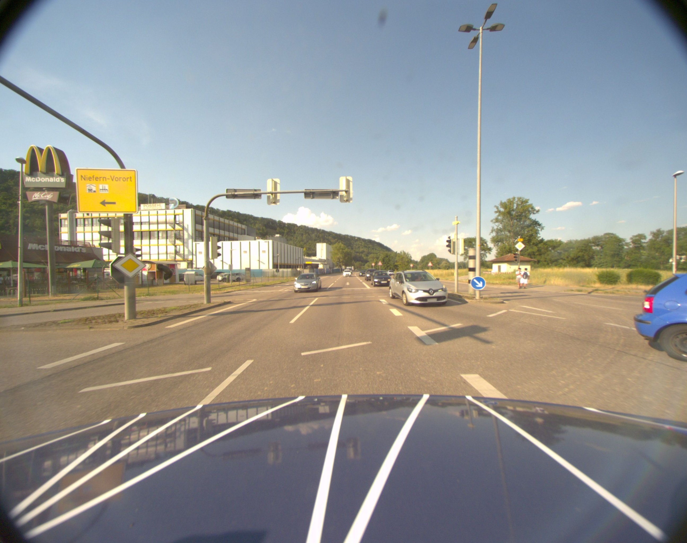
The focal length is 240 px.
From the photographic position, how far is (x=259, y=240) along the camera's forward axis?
199 ft

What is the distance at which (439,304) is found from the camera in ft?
33.9

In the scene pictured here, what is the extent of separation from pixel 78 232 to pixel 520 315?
100 meters

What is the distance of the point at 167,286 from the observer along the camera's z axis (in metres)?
30.2

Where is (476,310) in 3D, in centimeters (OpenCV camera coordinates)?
(499, 138, 913)

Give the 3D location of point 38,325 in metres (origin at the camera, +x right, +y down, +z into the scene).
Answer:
(-11.54, 1.94, 9.08)

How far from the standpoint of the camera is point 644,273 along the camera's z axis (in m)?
18.2

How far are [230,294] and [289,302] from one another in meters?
8.48

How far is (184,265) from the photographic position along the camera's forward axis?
63.9m

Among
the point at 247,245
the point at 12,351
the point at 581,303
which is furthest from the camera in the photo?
the point at 247,245

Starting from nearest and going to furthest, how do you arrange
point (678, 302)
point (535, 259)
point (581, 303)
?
1. point (678, 302)
2. point (581, 303)
3. point (535, 259)

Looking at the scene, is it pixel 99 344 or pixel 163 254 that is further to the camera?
pixel 163 254

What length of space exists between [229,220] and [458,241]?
8000 cm

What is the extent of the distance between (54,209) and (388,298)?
2725 centimetres

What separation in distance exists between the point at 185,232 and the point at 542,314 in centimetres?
7445

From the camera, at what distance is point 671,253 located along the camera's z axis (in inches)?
618

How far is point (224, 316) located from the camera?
9.35 meters

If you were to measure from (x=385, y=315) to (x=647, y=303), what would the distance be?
5962 mm

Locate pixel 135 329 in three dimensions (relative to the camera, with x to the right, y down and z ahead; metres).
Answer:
(-6.39, 1.67, 7.36)

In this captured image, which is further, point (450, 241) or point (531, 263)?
point (531, 263)

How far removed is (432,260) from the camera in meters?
44.6

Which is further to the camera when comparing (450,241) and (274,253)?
(274,253)

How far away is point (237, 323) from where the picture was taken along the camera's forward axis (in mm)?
8153
